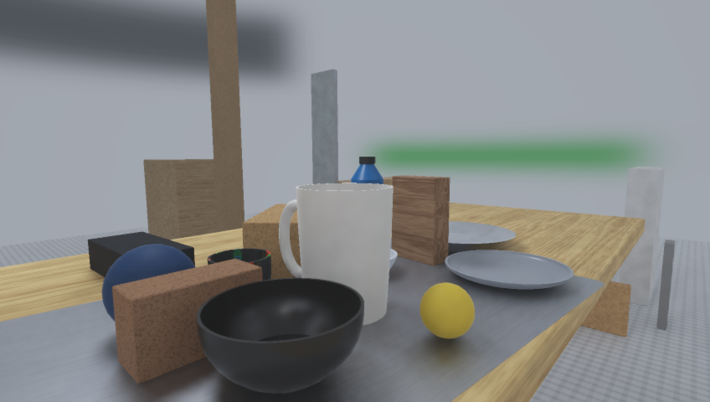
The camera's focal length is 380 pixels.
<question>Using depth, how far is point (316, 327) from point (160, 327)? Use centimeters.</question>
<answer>10.0</answer>
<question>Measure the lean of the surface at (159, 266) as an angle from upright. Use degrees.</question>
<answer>41</answer>
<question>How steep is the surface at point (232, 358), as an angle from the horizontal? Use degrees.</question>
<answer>83</answer>
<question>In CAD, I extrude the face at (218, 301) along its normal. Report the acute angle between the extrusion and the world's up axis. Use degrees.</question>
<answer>86</answer>
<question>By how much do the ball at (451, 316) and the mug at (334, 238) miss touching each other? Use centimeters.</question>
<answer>3.5</answer>
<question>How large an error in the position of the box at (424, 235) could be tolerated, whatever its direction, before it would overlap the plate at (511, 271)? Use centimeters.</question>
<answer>1.0</answer>
